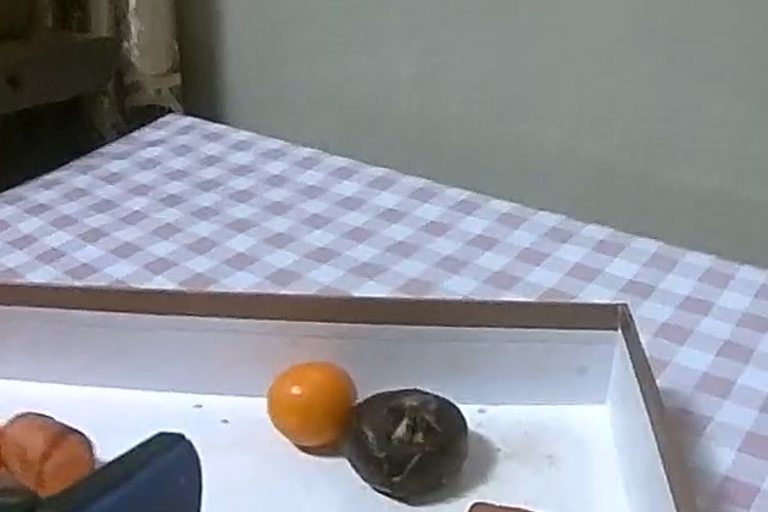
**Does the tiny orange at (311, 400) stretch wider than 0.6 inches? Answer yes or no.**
Yes.

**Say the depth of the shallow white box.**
13 inches.

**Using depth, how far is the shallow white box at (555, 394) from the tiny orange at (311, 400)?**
4 inches.

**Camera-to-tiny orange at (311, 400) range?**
12 inches.

